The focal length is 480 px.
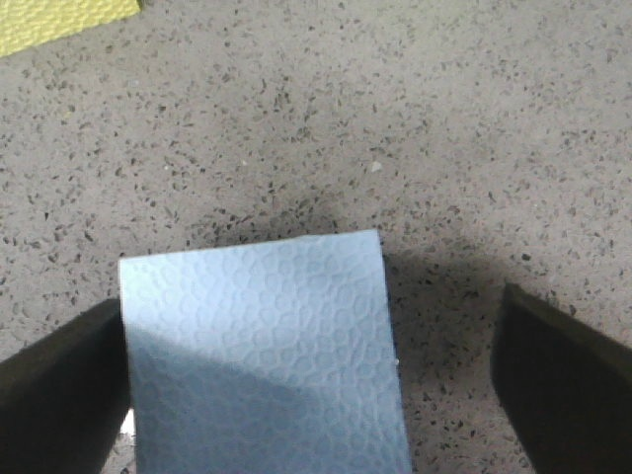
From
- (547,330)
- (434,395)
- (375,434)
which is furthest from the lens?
(434,395)

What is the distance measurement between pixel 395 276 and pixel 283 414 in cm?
7.9

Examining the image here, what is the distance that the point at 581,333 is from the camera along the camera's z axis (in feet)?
0.255

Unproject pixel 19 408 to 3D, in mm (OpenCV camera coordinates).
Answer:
(-39, 25, 64)

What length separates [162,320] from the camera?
106 millimetres

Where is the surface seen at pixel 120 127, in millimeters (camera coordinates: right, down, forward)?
(-70, -31, 174)

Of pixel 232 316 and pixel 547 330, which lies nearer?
pixel 547 330

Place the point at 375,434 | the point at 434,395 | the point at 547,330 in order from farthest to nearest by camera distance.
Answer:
the point at 434,395, the point at 375,434, the point at 547,330

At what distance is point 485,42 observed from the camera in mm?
191

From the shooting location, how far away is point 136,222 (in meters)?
0.169

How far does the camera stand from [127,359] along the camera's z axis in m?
0.100

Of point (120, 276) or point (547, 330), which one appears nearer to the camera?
point (547, 330)

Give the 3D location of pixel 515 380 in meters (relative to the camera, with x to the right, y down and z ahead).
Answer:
(0.037, 0.031, 0.091)

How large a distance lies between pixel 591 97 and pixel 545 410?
15.1cm

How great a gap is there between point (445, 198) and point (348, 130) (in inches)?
1.74

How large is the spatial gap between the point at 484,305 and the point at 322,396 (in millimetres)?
90

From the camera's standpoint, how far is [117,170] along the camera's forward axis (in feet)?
0.563

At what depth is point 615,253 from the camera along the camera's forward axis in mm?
180

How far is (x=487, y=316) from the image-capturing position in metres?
0.173

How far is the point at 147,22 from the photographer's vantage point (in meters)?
0.182

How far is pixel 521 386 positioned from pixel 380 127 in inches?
4.47

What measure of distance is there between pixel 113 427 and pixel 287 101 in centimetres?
12.5

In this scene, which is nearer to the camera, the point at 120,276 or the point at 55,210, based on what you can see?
the point at 120,276
